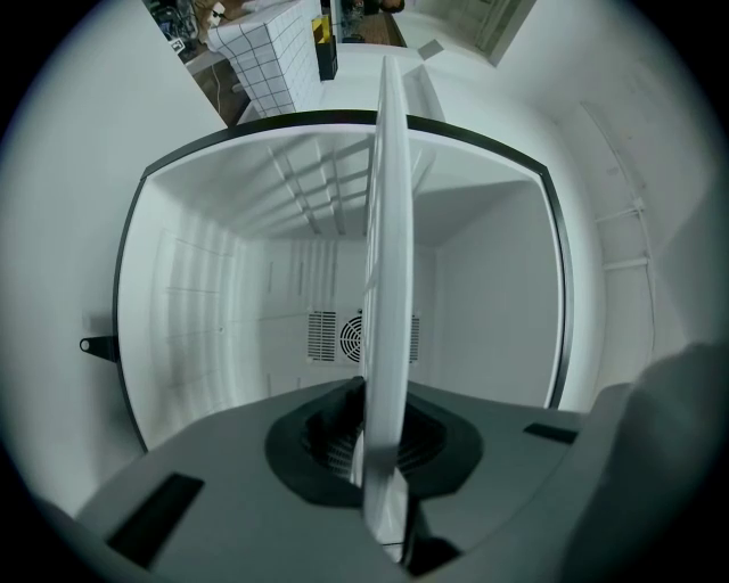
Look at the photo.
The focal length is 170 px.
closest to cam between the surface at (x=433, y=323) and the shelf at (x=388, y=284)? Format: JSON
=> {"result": "shelf at (x=388, y=284)"}
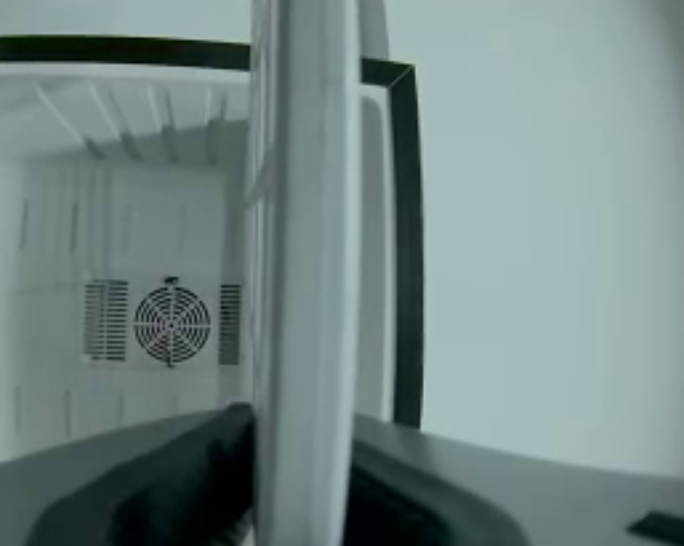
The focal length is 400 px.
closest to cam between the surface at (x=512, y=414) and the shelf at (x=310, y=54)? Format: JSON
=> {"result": "shelf at (x=310, y=54)"}
